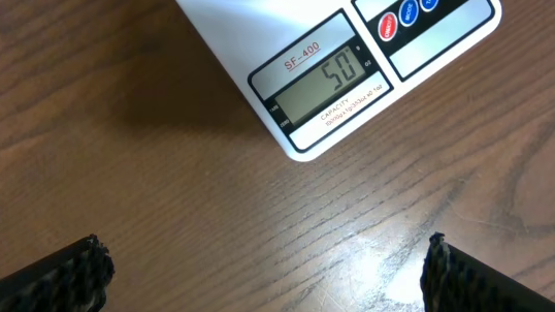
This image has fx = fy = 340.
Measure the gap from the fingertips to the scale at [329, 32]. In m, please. approximately 0.14 metres
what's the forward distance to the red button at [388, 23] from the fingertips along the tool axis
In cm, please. approximately 13 centimetres
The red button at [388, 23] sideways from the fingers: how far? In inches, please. right by 3 inches
